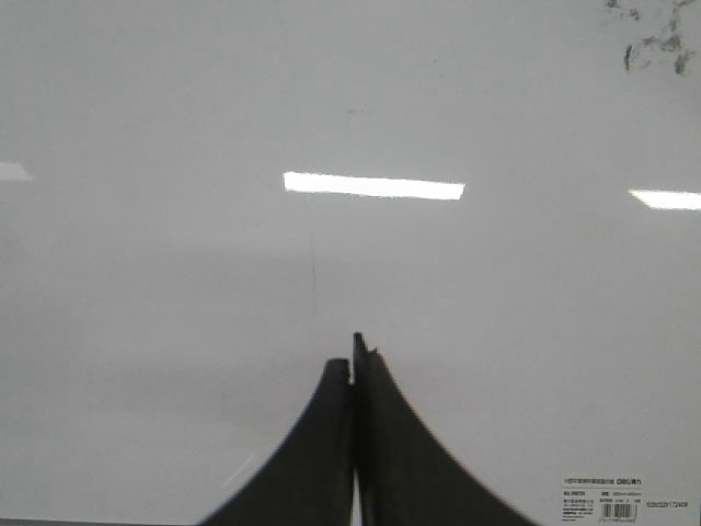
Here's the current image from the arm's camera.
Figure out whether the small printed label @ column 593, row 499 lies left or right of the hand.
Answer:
right
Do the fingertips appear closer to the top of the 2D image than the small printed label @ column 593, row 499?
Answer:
yes
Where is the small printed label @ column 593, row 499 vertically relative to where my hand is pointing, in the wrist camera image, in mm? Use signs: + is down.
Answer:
188
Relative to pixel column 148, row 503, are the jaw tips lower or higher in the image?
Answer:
higher
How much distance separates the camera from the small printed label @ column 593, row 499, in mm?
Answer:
333
